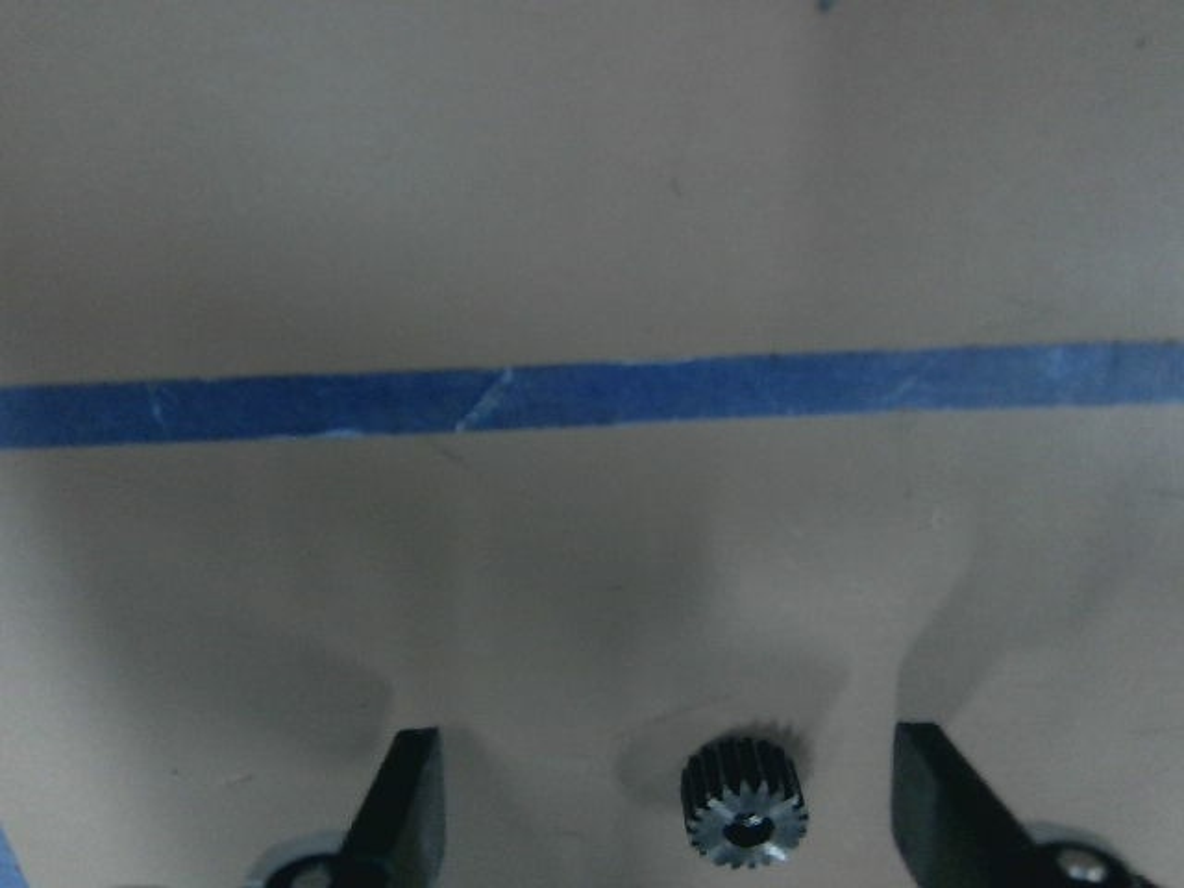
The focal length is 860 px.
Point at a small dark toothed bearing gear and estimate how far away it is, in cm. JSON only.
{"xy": [746, 814], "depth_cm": 15.5}
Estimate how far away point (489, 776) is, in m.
0.16
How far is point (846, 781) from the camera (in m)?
0.16
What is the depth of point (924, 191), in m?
0.12
